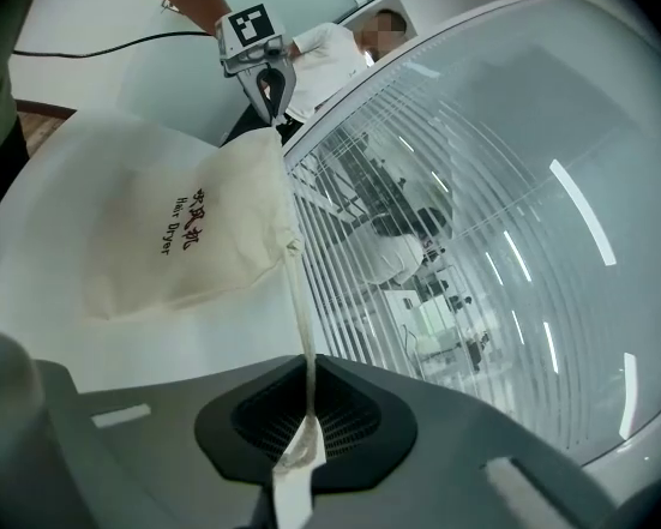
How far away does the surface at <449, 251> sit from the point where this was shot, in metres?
~0.334 m
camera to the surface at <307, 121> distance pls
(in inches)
~21.6 in
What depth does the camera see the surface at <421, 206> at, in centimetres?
~37.4 cm
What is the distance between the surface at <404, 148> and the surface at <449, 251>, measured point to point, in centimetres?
~27.8 cm
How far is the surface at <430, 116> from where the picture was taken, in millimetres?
~357 mm
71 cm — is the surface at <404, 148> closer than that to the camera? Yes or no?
Yes
